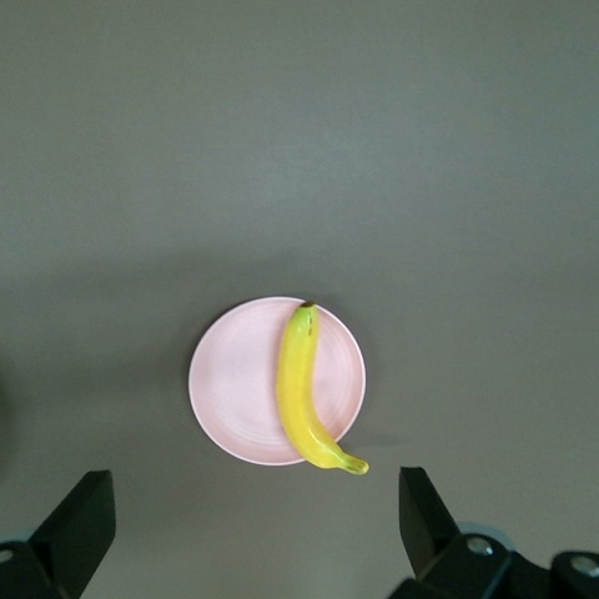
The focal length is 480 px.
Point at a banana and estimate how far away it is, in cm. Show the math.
Pixel: (306, 433)
Edge pixels: (286, 325), (332, 466)
Size in pixels = √((332 - 286)² + (466 - 325)²) = 148 px
Real size ≈ 16.6 cm
Depth = focal length × real size / size in pixels = 480 × 16.6 / 148 = 53.8 cm
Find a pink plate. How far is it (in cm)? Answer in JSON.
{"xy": [233, 361], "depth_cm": 55.0}
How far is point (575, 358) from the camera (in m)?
0.59
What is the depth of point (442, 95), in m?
0.52
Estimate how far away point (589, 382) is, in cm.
59.8
